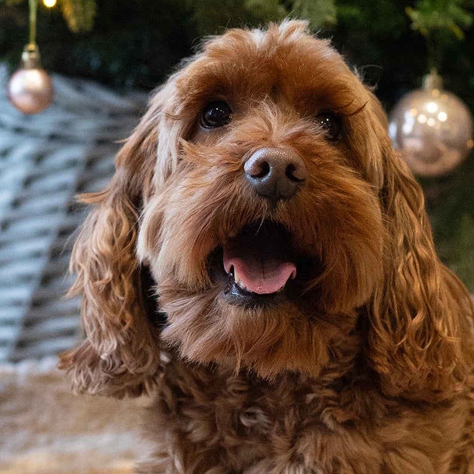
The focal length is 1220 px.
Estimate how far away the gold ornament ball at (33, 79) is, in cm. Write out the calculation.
Opposite edges: (30, 43), (30, 114)
Actual span ~ 14.5 cm
Span in pixels = 114 - 43 = 71 px
Distance = focal length * actual span / span in pixels = 1220 * 14.5 / 71 = 249.2 cm
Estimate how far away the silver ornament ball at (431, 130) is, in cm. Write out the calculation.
Opposite edges: (402, 97), (460, 162)
Actual span ~ 16.8 cm
Span in pixels = sqrt((460 - 402)**2 + (162 - 97)**2) = 87 px
Distance = focal length * actual span / span in pixels = 1220 * 16.8 / 87 = 235.6 cm
